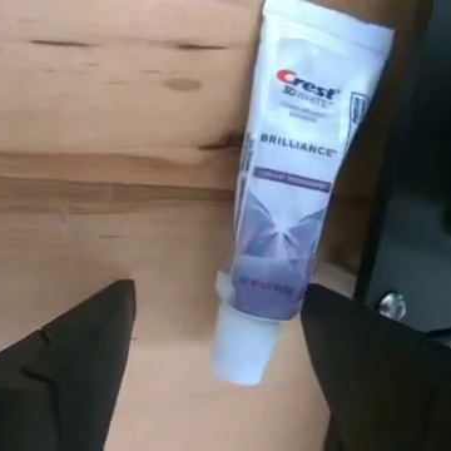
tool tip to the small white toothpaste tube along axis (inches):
0.6
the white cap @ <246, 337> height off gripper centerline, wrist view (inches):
0.4 down
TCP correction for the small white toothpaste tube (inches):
1.0 to the right; 2.4 up
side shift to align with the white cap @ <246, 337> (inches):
0.2 to the right
